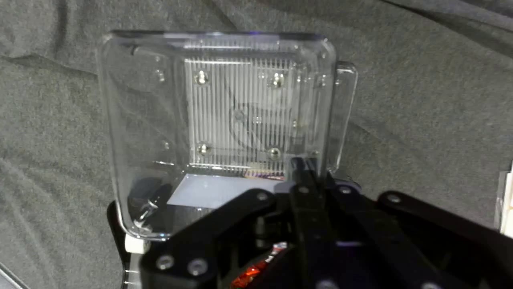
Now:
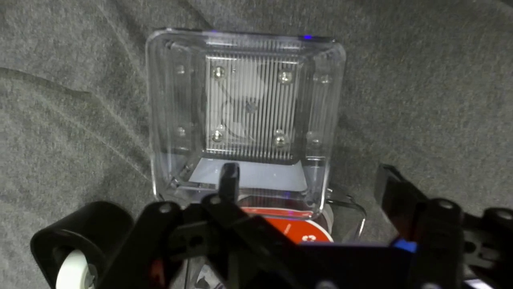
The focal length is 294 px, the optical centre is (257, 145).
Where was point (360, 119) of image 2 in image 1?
[360, 118]
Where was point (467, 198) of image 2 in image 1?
[436, 179]
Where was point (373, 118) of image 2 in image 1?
[369, 117]
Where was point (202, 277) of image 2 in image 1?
hidden
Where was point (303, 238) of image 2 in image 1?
hidden
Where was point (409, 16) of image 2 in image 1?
[400, 43]
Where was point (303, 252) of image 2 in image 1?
on the gripper
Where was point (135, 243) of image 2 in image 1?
on the gripper
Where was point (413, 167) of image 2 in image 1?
[397, 155]
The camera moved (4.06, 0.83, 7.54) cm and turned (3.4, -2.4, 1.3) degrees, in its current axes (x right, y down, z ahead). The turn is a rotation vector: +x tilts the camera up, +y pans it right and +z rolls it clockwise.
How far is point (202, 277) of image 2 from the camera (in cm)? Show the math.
In image 1: hidden, so can't triangulate
Estimated depth: about 29.9 cm
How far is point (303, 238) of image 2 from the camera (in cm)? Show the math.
In image 1: hidden, so can't triangulate
Estimated depth: about 22.2 cm
